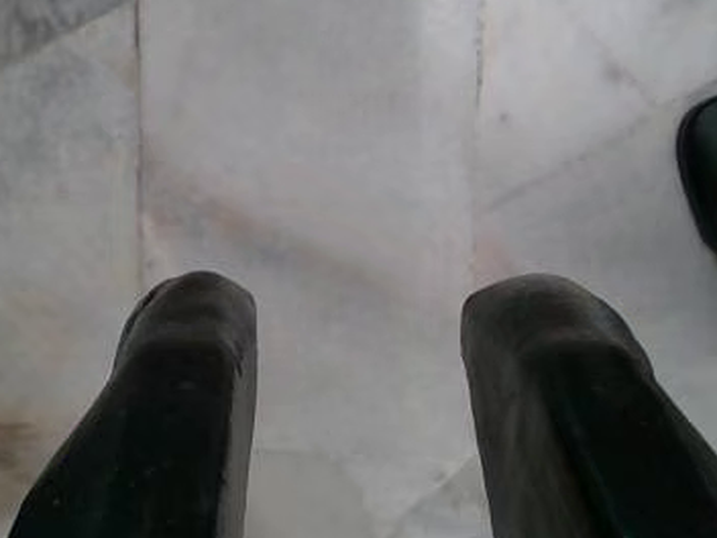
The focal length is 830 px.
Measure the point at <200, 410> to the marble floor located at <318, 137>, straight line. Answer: Straight line: 578mm.
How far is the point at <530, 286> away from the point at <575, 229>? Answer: Roughly 541mm in a straight line.
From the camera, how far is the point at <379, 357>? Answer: Roughly 658mm from the viewpoint.
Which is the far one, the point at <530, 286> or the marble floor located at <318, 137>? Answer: The marble floor located at <318, 137>, by depth.
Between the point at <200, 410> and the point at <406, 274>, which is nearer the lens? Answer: The point at <200, 410>, it seems.
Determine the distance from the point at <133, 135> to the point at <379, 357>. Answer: Roughly 266mm.
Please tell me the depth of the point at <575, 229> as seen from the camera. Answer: Depth: 618mm.
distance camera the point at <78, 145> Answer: Approximately 663mm.
